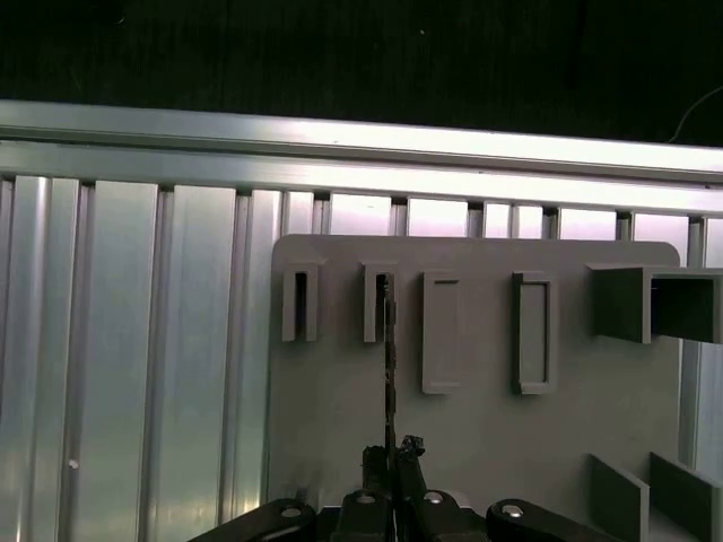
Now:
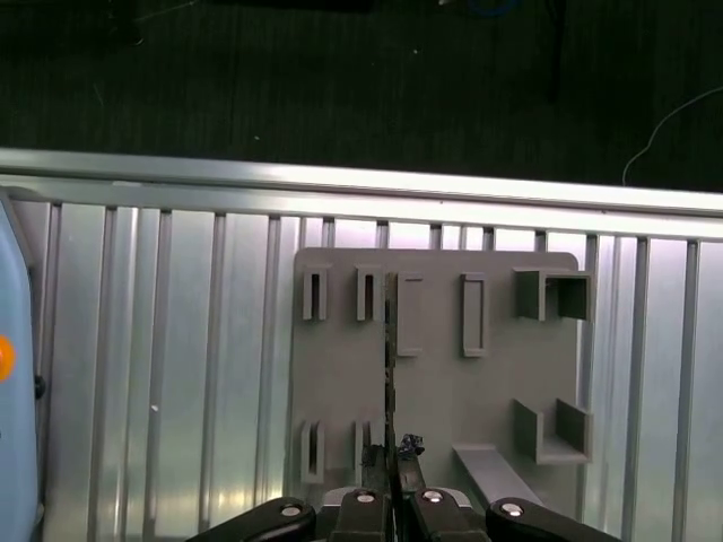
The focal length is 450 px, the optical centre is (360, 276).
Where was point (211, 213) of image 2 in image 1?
[153, 186]
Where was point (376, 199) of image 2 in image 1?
[390, 166]
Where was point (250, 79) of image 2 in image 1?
[242, 64]
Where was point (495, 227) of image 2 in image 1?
[560, 206]
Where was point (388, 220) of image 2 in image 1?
[407, 196]
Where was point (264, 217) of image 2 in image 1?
[230, 191]
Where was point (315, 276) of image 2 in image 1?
[301, 276]
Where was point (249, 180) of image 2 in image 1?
[208, 139]
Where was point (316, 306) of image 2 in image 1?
[303, 321]
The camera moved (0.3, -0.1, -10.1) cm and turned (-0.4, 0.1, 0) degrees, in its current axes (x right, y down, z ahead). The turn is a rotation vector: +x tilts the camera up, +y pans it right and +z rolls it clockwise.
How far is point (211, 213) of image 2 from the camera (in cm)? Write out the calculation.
Same point in image 1: (153, 186)
Lens distortion: small
With the camera's turn undone = (153, 186) rotated by (0.4, -0.1, 0) degrees = (152, 183)
Shift in x = 152 − 211 = -59 px
Pixels from centre = 152 − 360 = -208 px
Depth = (focal length × move right − pixels from centre × move ahead) ÷ shift = (450 × 0.3 − (-208) × (-10.1)) ÷ (-59) = (135 − 2100.8) ÷ (-59) = -1965.8 ÷ (-59) = 33.3 cm
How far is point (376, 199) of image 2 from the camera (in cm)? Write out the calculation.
Same point in image 1: (390, 166)
Lens distortion: small
With the camera's turn undone = (390, 166) rotated by (0.4, -0.1, 0) degrees = (389, 163)
Shift in y = 163 − 199 = -36 px
Pixels from centre = 163 − 276 = -113 px
Depth = (focal length × move down − pixels from centre × move ahead) ÷ shift = (450 × (-0.1) − (-113) × (-10.1)) ÷ (-36) = (-45 − 1141.3) ÷ (-36) = -1186.3 ÷ (-36) = 33.0 cm
